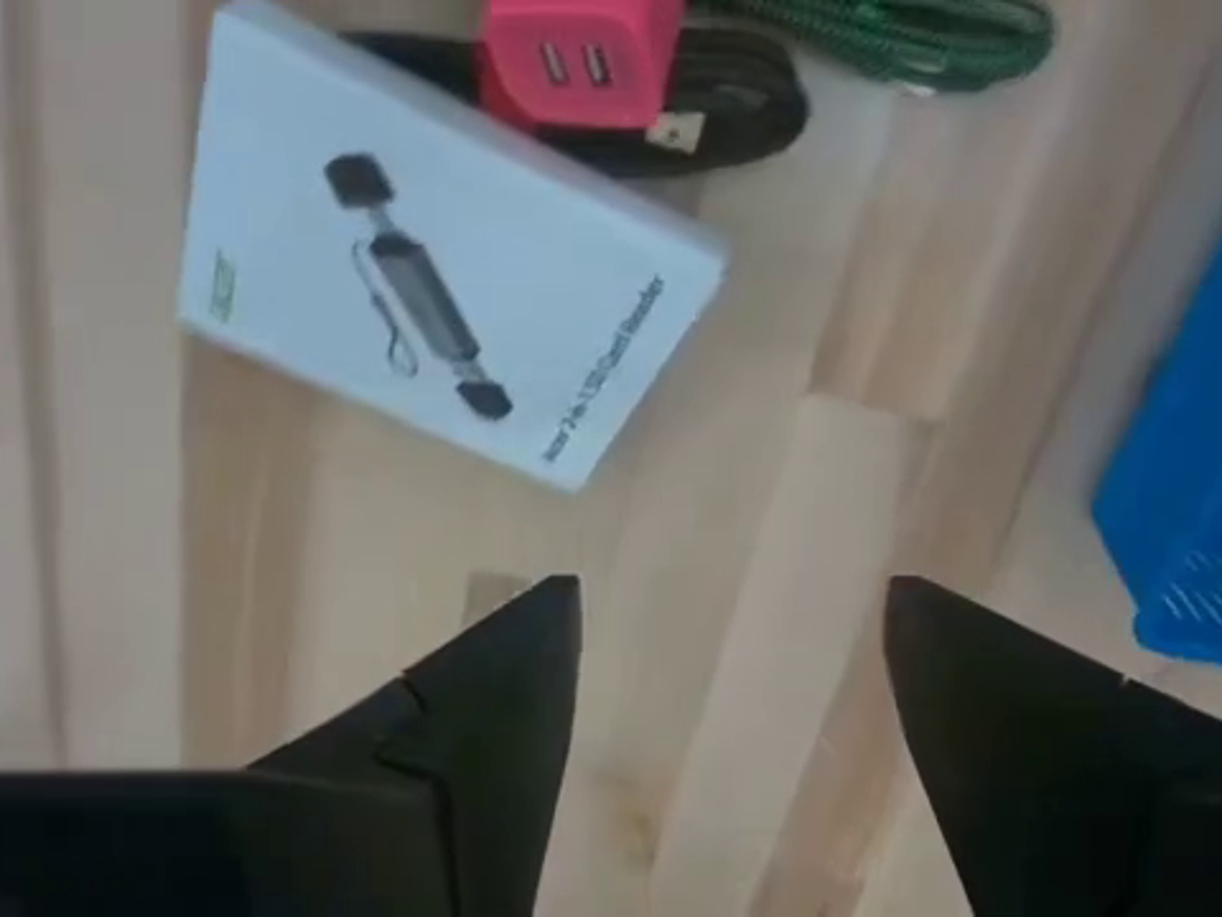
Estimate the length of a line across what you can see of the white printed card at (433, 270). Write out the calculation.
Physical span ~ 11.4 cm
Edges: (198, 151), (652, 381)
Apparent span = sqrt((652 - 198)**2 + (381 - 151)**2) = 509 px
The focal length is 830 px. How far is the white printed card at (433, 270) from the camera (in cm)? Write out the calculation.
Depth = focal length * physical span / apparent span = 830 * 11.4 / 509 = 18.6 cm
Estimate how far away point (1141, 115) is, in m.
0.219
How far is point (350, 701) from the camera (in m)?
0.284
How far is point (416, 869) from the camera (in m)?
0.054
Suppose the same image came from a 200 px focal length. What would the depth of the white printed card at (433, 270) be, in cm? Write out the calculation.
Depth = focal length * physical span / apparent span = 200 * 11.4 / 509 = 4.5 cm
